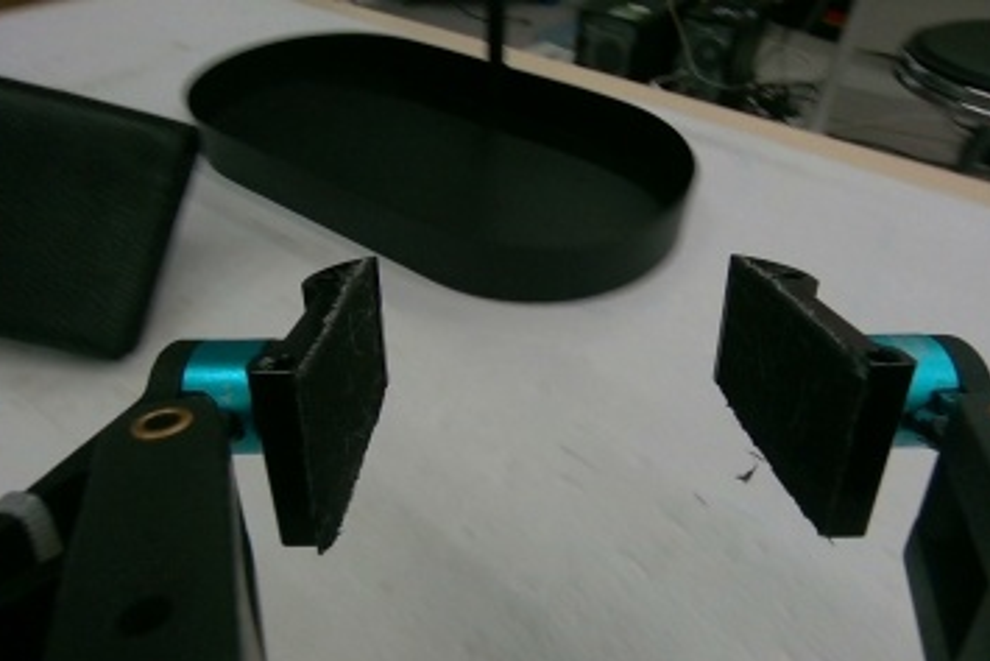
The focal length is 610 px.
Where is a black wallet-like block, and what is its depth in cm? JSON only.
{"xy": [51, 171], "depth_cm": 21.2}
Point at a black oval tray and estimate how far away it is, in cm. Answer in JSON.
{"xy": [503, 177], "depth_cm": 33.0}
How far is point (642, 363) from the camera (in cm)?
23.1
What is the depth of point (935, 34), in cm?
86.9
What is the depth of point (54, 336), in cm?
22.0
